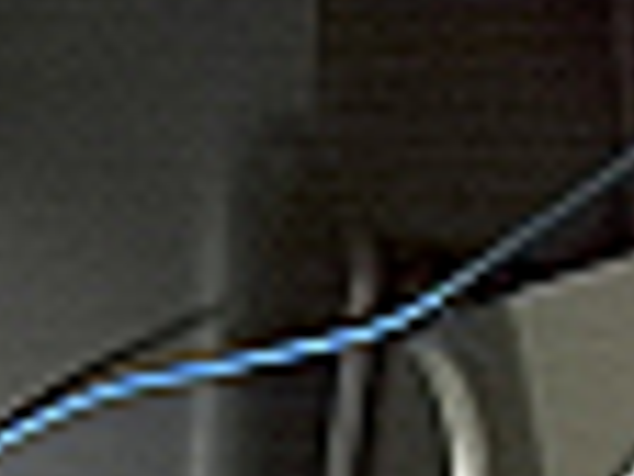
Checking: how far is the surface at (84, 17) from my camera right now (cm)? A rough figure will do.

36

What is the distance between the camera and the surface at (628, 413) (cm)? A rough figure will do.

32

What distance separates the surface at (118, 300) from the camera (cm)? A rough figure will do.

36

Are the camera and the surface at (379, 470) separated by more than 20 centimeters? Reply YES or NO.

YES

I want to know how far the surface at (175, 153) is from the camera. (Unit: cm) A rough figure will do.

37

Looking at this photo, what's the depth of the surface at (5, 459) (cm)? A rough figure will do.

34

